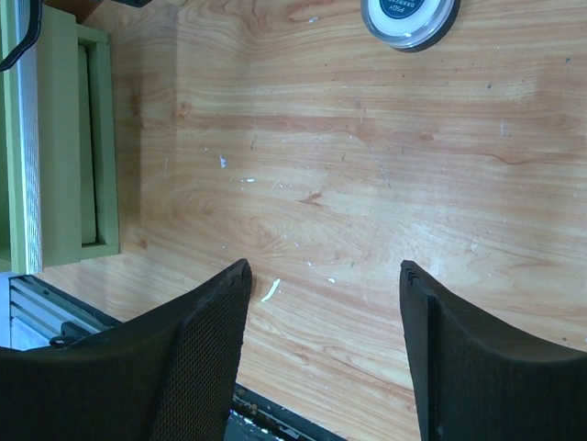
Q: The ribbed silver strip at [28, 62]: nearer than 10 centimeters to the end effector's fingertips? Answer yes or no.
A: no
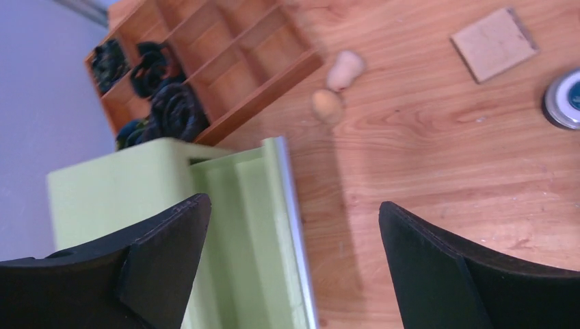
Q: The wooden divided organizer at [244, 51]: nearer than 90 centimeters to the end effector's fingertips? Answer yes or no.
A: yes
